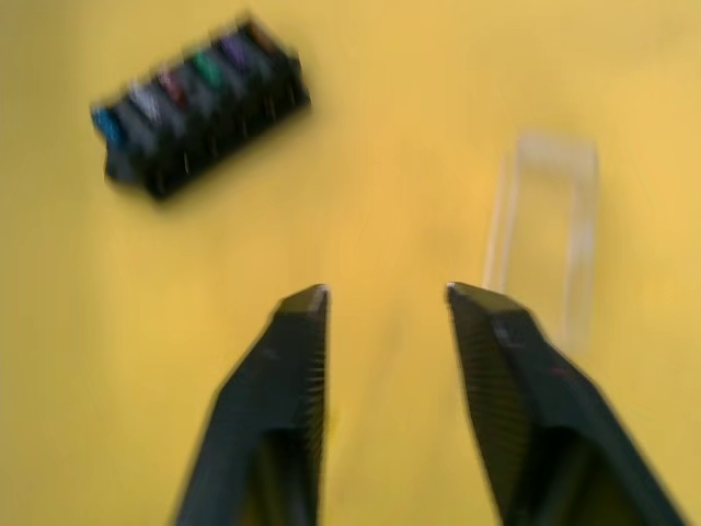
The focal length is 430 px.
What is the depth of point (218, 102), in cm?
18.6
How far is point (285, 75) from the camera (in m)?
0.194
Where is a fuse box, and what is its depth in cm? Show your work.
Location: (195, 101)
Endpoints: (105, 167), (296, 53)
Apparent size = √((296 − 105)² + (167 − 53)²) = 222 px
Real size ≈ 10.0 cm
Distance from the camera = focal length × real size / apparent size = 430 × 10.0 / 222 = 19.4 cm
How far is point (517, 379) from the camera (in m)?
0.063
